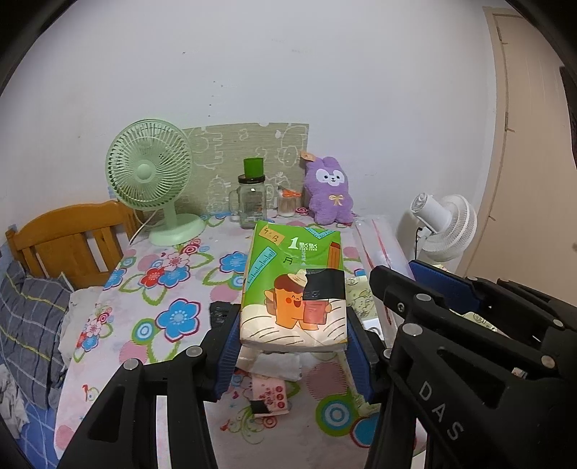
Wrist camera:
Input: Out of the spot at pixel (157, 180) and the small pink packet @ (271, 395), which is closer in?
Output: the small pink packet @ (271, 395)
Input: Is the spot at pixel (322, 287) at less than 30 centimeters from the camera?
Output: yes
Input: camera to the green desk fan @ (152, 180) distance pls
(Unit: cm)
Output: 38.6 centimeters
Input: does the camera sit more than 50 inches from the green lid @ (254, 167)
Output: no
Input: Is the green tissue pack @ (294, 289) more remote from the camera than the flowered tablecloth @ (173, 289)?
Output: no
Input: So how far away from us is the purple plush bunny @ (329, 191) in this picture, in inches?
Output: 24.1 inches
